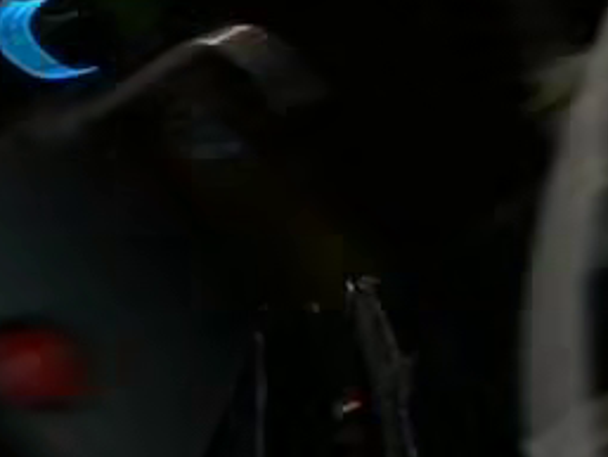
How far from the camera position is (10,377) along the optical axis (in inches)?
14.52

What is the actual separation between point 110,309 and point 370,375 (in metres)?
0.29

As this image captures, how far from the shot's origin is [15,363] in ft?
1.21

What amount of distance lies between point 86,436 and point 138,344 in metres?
0.04

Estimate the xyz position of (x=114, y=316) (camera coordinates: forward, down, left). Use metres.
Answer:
(0.372, 0.034, 0.075)

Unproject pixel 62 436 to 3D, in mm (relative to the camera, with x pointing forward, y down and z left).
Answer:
(379, 83, 97)

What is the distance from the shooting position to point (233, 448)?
8.2cm

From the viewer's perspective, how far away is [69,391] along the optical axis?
371mm

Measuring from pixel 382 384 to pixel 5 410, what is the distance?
322 mm

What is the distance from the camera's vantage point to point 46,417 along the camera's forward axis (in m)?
0.38

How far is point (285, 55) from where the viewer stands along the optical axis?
310mm

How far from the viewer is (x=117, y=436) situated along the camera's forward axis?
0.38 metres

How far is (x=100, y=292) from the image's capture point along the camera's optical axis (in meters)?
0.37

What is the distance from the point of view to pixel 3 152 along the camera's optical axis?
35.6 centimetres

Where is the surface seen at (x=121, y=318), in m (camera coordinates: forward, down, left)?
(0.373, 0.035, 0.072)
